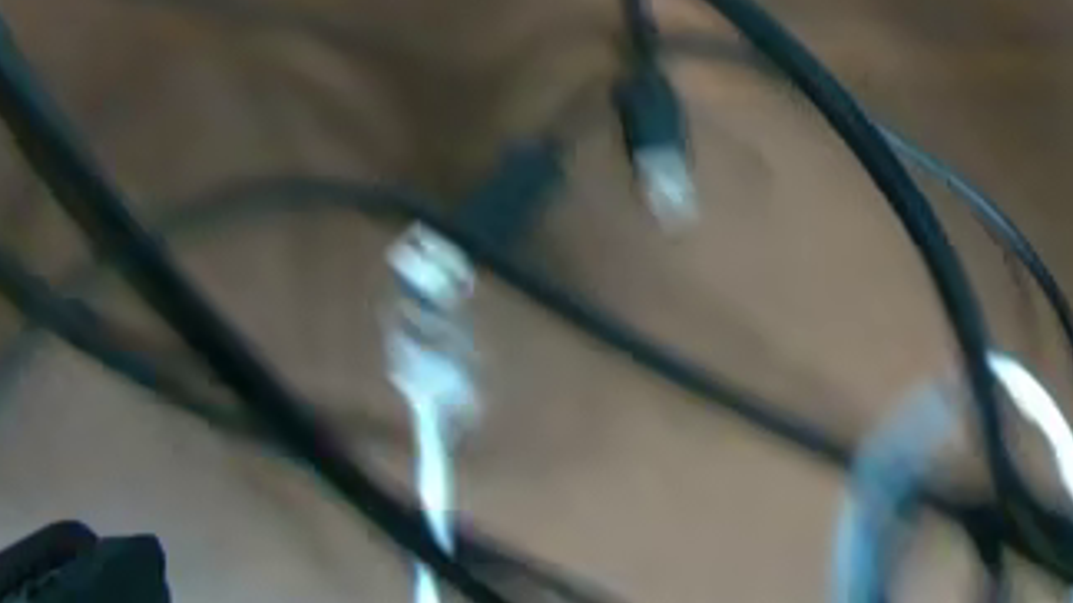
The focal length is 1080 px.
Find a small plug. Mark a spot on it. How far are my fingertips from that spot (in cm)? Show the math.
Where the fingertips would meet: at (631, 588), depth ≈ 9.5 cm
Small plug: at (650, 110), depth ≈ 26.8 cm
Forward = object depth − fingertip depth = 26.8 − 9.5 = 17.3 cm
Right of the fingertips ≈ 0.3 cm
Down from the fingertips ≈ -5.8 cm
Distance = √(forward² + right² + down²) = √(17.3² + 0.3² + (-5.8)²) = 18.2 cm
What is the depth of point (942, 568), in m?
0.299
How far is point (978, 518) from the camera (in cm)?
30.8
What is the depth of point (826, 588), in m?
0.277
